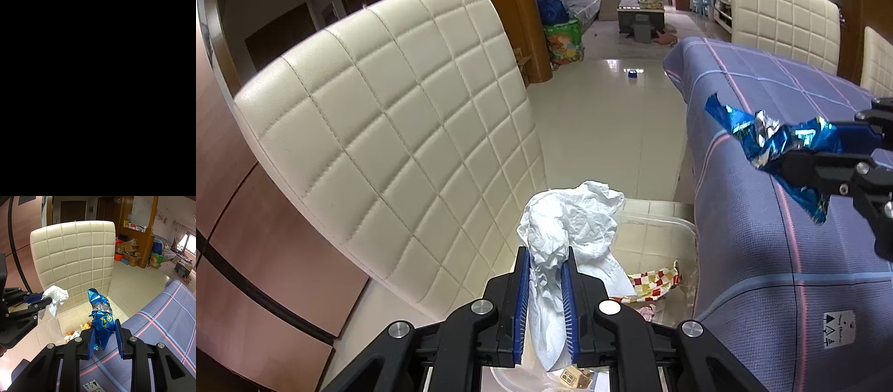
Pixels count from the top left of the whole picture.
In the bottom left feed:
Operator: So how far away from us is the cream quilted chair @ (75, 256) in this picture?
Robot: 0.37 meters.
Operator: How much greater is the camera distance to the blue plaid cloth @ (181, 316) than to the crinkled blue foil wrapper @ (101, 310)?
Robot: 0.09 meters.
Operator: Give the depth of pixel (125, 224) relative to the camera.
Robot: 1.83 meters.
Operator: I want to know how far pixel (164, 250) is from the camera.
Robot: 2.73 meters.
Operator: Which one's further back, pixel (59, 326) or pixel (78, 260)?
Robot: Pixel (59, 326).
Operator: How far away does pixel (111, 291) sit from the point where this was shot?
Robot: 1.39 meters.
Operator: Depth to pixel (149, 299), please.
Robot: 1.31 meters.
